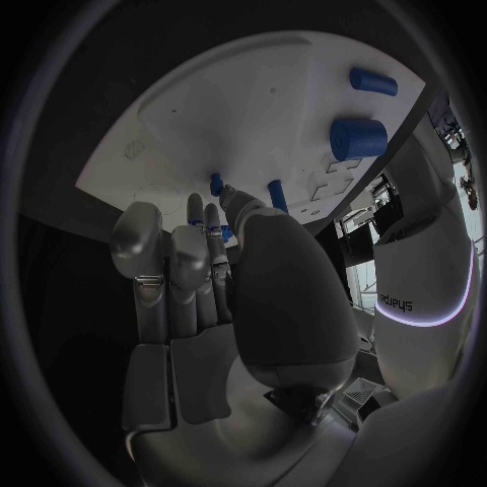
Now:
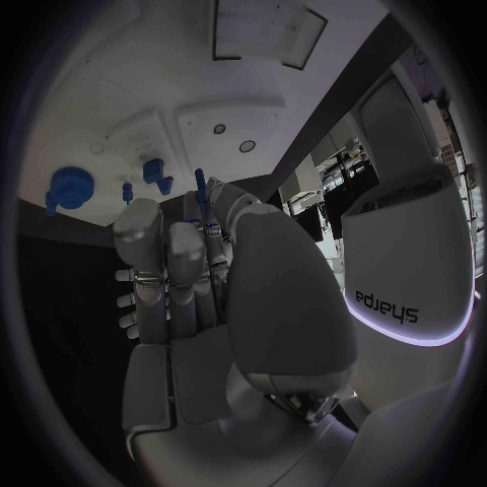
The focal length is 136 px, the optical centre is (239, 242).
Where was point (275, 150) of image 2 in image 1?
[329, 208]
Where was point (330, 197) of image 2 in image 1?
[379, 214]
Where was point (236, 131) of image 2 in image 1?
[311, 208]
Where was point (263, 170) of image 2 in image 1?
[322, 217]
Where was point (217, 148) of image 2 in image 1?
[300, 215]
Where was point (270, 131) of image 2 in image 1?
[327, 204]
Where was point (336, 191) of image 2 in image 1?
[385, 207]
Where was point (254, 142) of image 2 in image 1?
[318, 209]
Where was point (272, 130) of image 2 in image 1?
[328, 203]
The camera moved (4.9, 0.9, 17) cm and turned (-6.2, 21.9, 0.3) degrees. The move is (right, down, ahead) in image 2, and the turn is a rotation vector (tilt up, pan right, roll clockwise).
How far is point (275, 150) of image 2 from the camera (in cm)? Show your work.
Match in image 1: (329, 208)
Lens distortion: too large to triangulate
Depth by eye ≈ 19.8 cm
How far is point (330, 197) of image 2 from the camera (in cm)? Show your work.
Match in image 1: (379, 214)
Lens distortion: too large to triangulate
Depth by eye ≈ 100.8 cm
